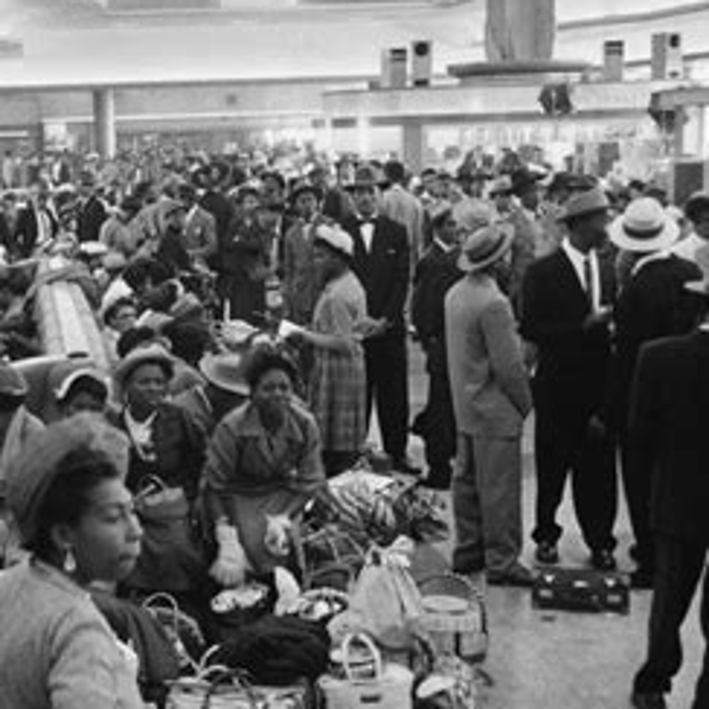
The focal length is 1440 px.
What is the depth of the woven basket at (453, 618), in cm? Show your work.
Opposite edges: (453, 573), (453, 655)
Physical span ≈ 35.2 cm
Apparent span = 655 − 573 = 82 px
Depth = focal length × physical span ÷ apparent span = 1440 × 35.2 ÷ 82 = 618.1 cm
